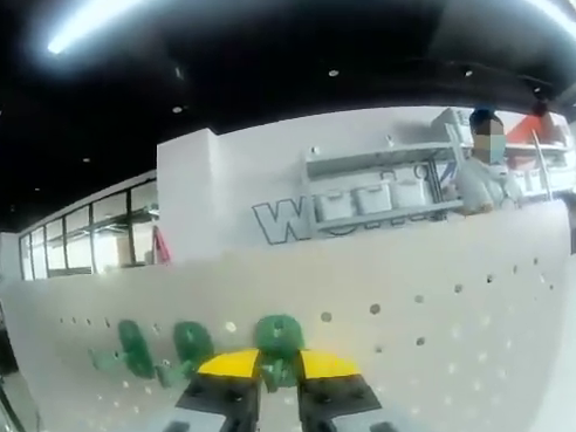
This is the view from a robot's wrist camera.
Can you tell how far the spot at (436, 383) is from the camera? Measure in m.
About 0.105 metres.

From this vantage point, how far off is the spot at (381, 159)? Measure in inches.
About 87.8 inches.

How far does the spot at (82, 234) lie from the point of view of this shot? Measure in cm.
About 353.4 centimetres.

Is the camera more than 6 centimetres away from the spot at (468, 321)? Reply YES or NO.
YES.

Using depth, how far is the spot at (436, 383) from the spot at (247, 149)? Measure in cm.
About 284.3 centimetres.

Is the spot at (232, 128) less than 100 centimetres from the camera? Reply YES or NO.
NO.

